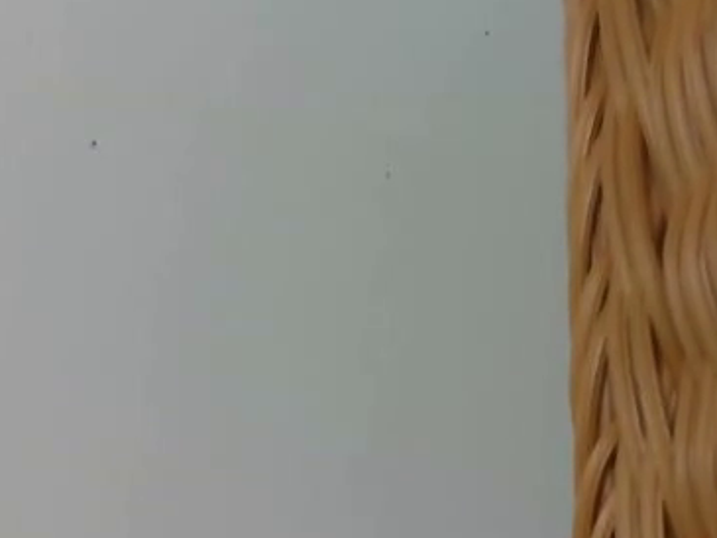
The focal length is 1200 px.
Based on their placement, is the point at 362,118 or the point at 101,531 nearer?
the point at 101,531

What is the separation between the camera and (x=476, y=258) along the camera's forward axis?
271 millimetres

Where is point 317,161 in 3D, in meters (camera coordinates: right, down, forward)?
(-0.009, -0.023, 0.264)

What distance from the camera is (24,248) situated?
0.766 ft

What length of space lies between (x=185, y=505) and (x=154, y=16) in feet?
0.331

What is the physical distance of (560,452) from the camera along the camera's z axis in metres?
0.269

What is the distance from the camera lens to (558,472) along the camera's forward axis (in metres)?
0.269

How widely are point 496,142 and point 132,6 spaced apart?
85 millimetres

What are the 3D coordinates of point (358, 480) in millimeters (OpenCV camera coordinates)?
(0, 44, 251)

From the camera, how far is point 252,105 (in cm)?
26.1

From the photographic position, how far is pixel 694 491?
0.420ft

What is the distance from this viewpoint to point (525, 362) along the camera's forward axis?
0.270m

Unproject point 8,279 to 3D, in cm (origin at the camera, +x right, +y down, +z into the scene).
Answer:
(-6.6, 0.2, 23.1)

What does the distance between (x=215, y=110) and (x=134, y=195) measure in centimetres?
2.6

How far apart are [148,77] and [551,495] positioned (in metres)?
0.126

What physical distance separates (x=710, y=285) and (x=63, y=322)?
0.464 feet

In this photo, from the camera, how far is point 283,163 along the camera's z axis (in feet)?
0.855

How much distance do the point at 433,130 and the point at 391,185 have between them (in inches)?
0.68

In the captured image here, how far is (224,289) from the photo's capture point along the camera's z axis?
0.248m
